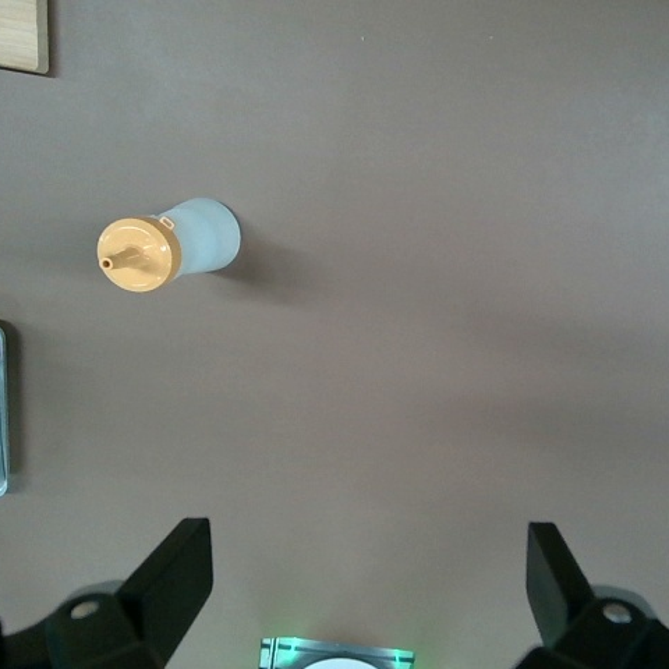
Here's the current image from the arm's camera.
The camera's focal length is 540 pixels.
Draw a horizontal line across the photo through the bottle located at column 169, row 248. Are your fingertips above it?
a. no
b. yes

a. no

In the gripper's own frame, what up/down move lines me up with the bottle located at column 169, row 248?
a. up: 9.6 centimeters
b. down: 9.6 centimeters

a. up: 9.6 centimeters

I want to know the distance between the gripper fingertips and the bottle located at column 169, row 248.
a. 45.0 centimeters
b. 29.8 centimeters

b. 29.8 centimeters

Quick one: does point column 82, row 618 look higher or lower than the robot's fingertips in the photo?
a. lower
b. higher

a. lower

